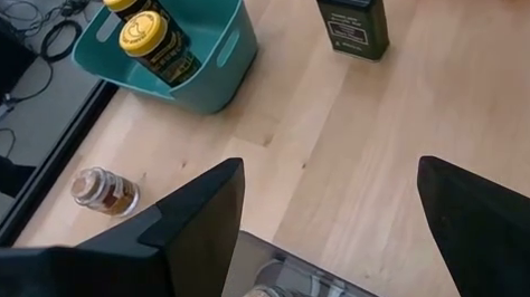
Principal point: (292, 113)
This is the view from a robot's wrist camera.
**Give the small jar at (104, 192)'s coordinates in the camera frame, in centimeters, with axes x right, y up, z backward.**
(-18.8, -8.0, -36.0)

